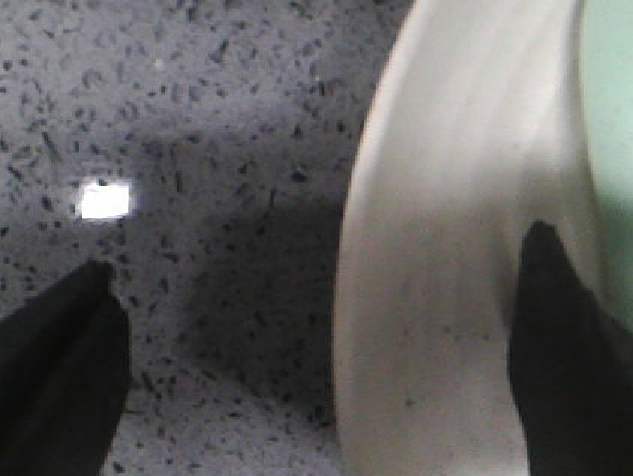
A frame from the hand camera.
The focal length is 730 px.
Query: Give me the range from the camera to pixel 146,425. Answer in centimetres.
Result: 14.2
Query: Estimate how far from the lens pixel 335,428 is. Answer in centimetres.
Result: 14.2
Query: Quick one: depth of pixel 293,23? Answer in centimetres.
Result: 12.6
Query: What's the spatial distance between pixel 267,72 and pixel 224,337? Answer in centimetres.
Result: 4.9
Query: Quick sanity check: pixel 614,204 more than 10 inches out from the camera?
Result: no
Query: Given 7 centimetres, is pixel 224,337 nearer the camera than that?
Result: no
